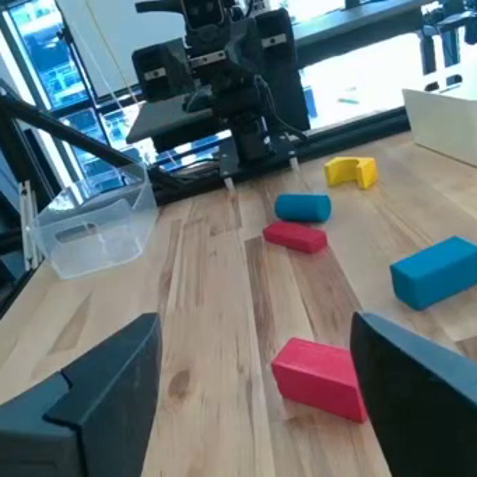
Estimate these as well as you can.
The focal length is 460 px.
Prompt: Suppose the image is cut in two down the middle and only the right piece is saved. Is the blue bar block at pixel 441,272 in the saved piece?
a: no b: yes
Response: b

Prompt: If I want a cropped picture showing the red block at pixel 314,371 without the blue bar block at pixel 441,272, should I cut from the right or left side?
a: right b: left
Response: a

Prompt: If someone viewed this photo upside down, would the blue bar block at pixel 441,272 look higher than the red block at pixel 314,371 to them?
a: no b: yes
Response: a

